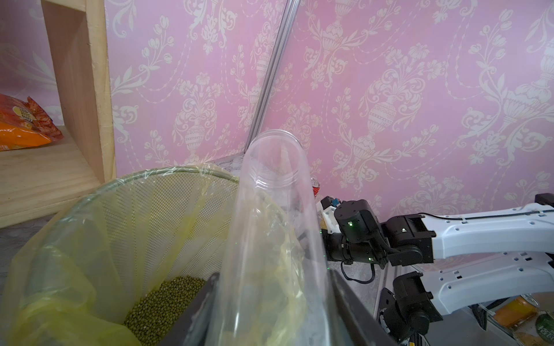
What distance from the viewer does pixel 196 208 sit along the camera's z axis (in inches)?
12.19

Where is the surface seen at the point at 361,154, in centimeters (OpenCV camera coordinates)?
(32.9, -5.5, 73.7)

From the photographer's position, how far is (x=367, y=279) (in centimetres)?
59.0

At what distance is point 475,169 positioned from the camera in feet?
1.87

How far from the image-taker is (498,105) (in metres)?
0.52

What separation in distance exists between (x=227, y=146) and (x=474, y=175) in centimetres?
87.8

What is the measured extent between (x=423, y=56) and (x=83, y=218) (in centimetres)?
82.1

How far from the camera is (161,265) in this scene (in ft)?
1.11

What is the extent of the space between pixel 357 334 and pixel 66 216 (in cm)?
23.9

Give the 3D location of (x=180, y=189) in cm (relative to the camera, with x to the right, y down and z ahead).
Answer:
(-14.0, 2.7, 28.8)

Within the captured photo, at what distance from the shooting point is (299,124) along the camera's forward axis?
0.85m

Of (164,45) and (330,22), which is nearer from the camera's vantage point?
(164,45)

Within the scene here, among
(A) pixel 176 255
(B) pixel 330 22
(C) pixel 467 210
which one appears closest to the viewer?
(A) pixel 176 255

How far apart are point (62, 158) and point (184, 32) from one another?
403mm

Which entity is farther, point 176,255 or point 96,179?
point 176,255

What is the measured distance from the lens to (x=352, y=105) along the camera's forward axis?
71.6 centimetres

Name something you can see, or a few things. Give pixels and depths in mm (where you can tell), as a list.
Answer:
- mung beans (167, 300): 354 mm
- bin (180, 171): 278 mm
- seemingly emptied tall jar (269, 210)

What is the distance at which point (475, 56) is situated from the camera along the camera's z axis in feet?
1.70
